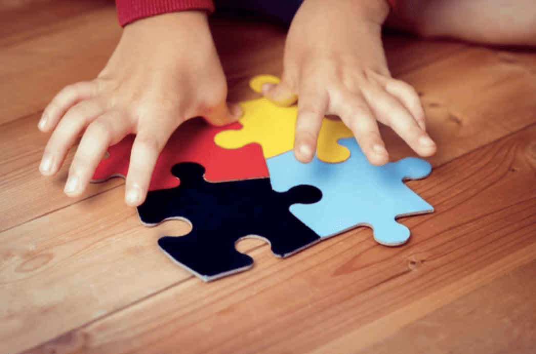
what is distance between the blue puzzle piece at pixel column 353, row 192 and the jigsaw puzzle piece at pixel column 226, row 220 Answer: Around 65 millimeters.
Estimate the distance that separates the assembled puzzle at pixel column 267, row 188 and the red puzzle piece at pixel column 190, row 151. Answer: Around 52 millimeters.
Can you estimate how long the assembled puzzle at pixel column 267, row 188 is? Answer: Around 169 millimeters.
